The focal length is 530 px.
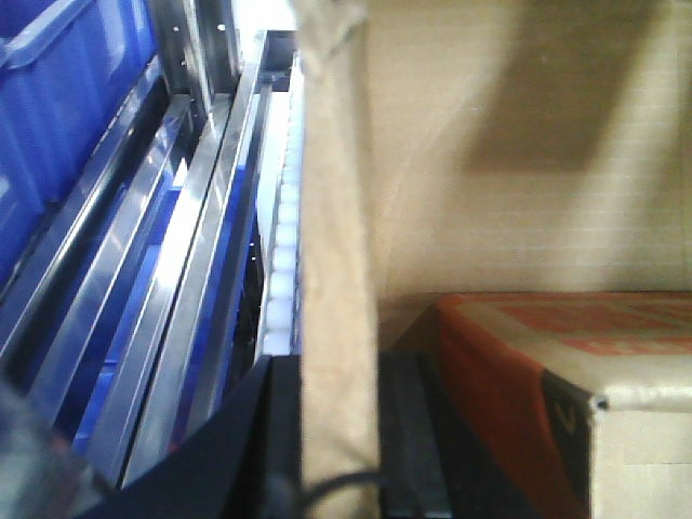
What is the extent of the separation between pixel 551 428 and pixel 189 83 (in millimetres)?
702

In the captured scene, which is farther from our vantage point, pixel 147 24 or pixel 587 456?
pixel 147 24

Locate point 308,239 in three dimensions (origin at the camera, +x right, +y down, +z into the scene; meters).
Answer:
(-0.003, 0.001, 0.075)

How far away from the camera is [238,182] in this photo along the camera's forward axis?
0.645 metres

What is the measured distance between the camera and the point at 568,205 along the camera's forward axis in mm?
264

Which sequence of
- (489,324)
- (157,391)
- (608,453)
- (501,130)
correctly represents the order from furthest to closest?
(157,391) → (501,130) → (489,324) → (608,453)

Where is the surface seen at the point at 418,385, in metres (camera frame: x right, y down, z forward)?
(0.015, 0.026, 0.094)

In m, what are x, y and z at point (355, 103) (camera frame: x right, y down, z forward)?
(0.003, -0.019, 0.076)

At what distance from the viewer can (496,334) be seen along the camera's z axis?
19.8cm

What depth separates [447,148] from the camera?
0.850 feet

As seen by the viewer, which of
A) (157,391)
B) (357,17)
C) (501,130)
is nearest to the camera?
(357,17)

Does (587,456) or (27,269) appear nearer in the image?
(587,456)

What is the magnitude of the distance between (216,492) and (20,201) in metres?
0.552

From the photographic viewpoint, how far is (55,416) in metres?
0.401

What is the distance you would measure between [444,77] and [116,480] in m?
0.329

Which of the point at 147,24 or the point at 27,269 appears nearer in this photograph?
the point at 27,269

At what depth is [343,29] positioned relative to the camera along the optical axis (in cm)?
7.3

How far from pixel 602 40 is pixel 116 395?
39.4 cm

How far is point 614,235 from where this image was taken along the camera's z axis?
0.268m

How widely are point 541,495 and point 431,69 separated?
183 millimetres

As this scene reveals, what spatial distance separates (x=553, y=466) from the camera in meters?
0.149

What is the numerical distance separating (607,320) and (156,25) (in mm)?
649

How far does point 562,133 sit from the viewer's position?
25.8 cm
